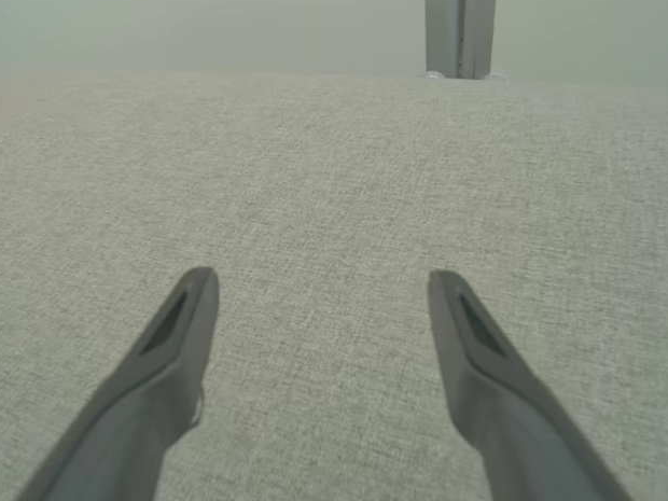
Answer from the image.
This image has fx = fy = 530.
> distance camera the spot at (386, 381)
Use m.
0.168m
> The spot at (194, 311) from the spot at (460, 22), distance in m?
0.596m
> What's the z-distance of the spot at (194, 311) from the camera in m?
0.094m
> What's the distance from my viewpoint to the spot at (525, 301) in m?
0.186m
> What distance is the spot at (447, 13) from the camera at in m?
0.592m
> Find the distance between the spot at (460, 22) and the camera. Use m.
0.599m
